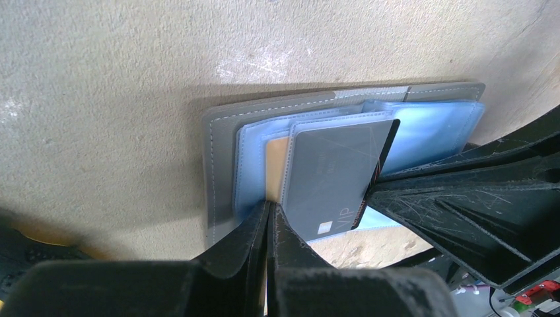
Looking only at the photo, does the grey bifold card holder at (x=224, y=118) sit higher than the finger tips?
Yes.
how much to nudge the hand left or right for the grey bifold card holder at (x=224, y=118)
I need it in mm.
Just about 16 millimeters to the left.
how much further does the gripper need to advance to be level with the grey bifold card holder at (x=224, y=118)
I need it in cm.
The grey bifold card holder at (x=224, y=118) is 0.7 centimeters ahead.
